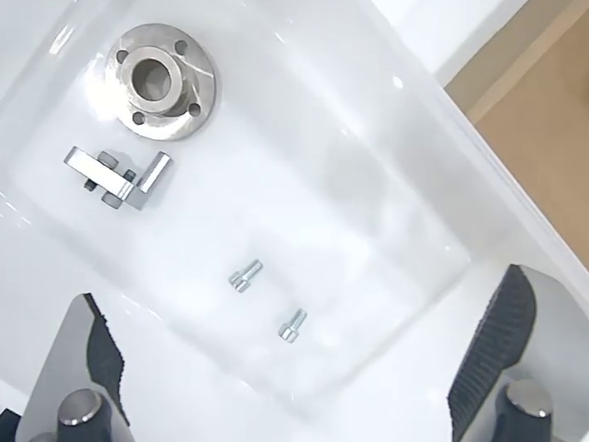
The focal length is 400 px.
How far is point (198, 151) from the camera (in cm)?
22.8
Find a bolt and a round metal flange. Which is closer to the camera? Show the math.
Bolt: at (289, 331), depth ≈ 26.9 cm
Round metal flange: at (164, 72), depth ≈ 21.2 cm
Comparison: 21.2 < 26.9
Closer to the camera: round metal flange
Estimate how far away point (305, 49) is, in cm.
21.5
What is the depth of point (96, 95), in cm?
21.2
